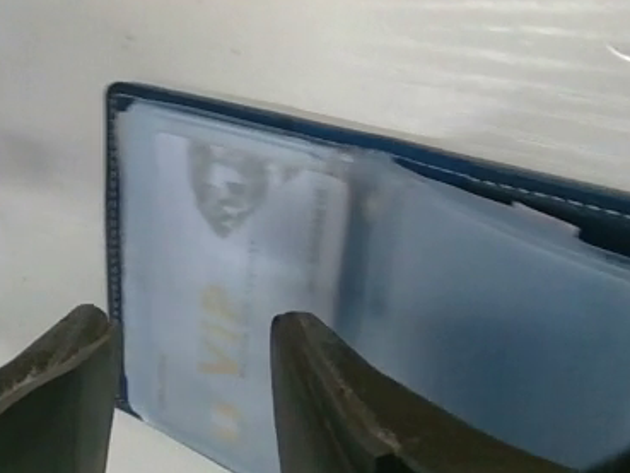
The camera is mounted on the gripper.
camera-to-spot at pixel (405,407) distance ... 3.7 inches
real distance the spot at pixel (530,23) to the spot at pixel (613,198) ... 1.4 inches
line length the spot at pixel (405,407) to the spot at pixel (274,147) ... 3.4 inches
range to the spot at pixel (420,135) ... 6.2 inches
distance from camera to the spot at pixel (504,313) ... 5.6 inches
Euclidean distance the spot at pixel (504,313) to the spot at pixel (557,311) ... 0.4 inches
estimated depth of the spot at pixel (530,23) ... 5.5 inches
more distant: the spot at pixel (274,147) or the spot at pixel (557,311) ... the spot at pixel (274,147)
